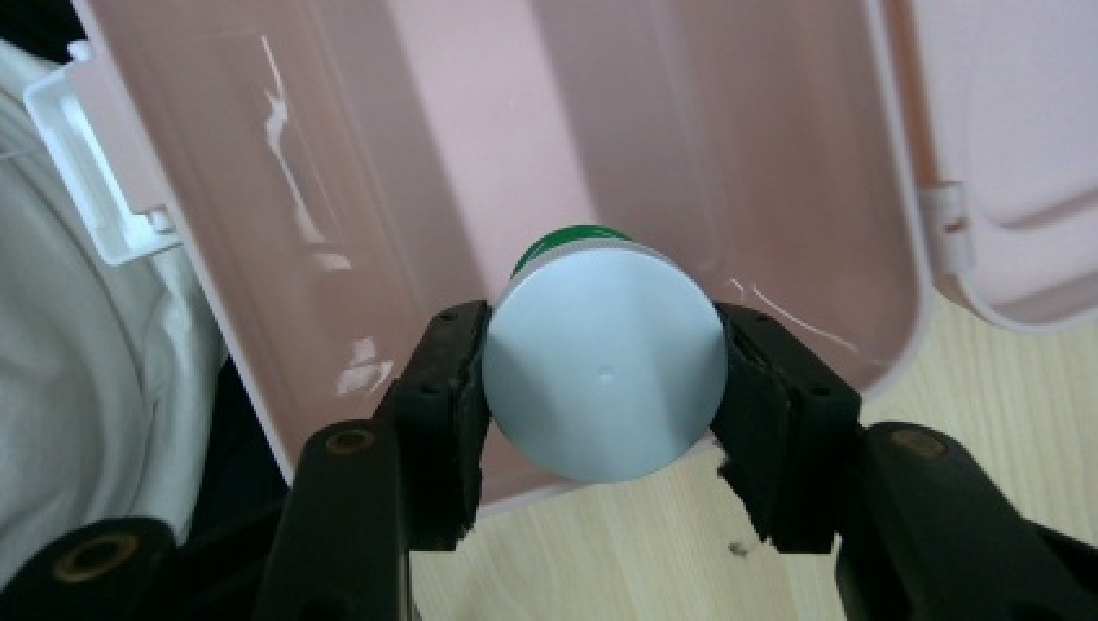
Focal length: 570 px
- Width across the flat silver cap, please.
- 39 millimetres
